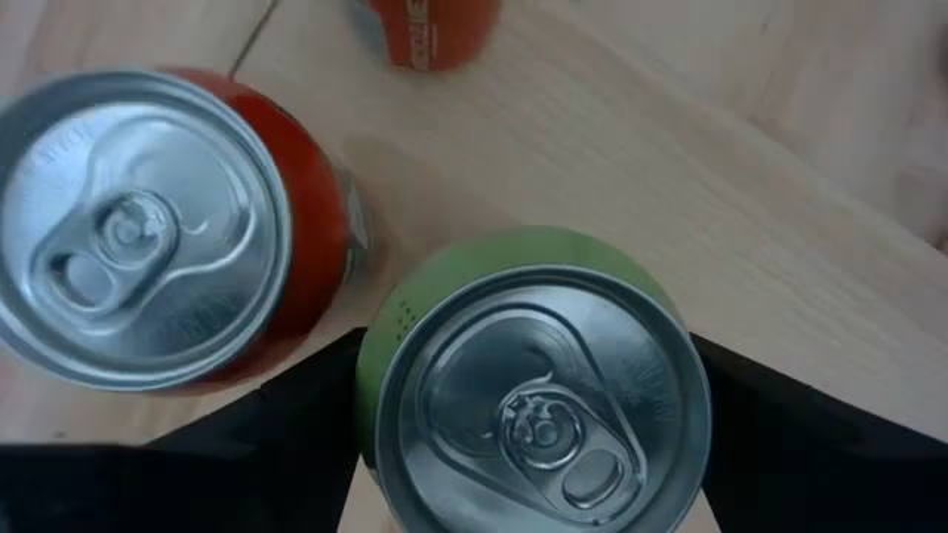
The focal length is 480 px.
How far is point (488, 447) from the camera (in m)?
0.08
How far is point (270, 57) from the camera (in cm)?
19.5
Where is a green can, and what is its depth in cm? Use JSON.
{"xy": [535, 401], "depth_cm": 8.2}
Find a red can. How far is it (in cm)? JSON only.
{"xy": [185, 228], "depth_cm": 7.9}
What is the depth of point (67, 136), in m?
0.08
